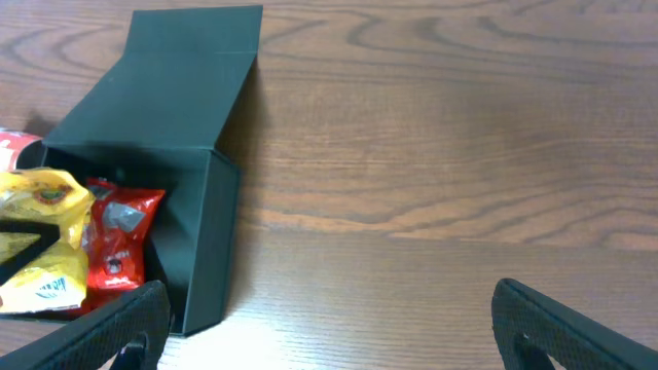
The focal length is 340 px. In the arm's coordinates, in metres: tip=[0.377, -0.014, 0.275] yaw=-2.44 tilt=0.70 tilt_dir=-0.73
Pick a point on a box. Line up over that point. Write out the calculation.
Box: pixel (136, 137)
Where the gripper would land: (357, 283)
Error right in the image ≈ -0.230 m
Error up in the image ≈ 0.149 m
Image right, in the arm's axes = (cos(yaw), sin(yaw)) = (cos(-2.44), sin(-2.44)) = (-0.764, -0.645)
Image up, in the arm's axes = (-sin(yaw), cos(yaw)) = (0.645, -0.764)
Move = error right × image right + error up × image up = -0.230 × (-0.764, -0.645) + 0.149 × (0.645, -0.764) = (0.272, 0.035) m
Target = tip + move = (0.377, -0.014) + (0.272, 0.035) = (0.649, 0.021) m
Distance to move = √(0.272² + 0.035²) = 0.274 m
Lined up before the move (within 0.02 m)? 0.274 ≥ 0.02, so no
